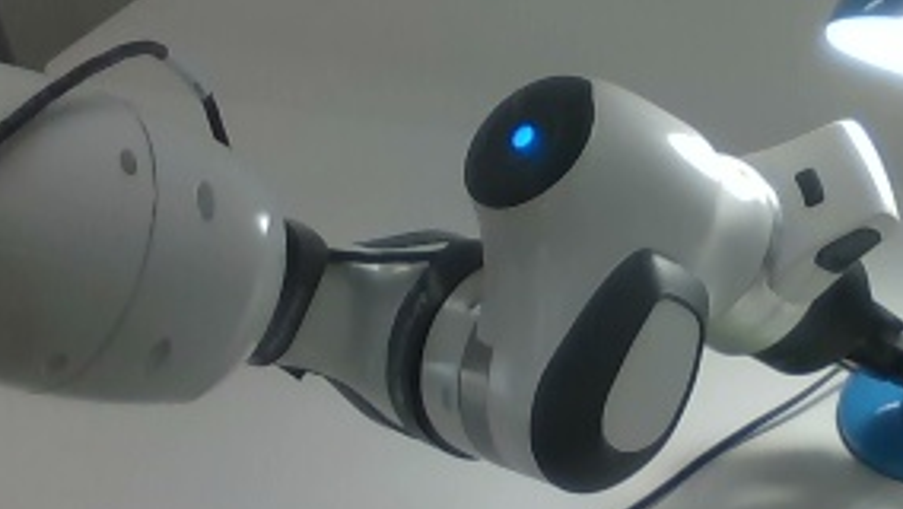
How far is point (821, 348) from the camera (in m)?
0.968
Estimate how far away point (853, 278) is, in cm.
97.0
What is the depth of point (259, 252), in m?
0.681
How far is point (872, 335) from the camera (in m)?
0.984
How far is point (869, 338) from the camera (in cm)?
98.4
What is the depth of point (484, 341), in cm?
84.3
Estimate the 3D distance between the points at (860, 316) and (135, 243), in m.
0.424
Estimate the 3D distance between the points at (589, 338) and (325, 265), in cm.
12.7
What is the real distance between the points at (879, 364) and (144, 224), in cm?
47.5
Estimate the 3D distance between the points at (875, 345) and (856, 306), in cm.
2.9
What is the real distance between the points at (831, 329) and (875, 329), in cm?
3.4
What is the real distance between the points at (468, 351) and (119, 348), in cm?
22.0
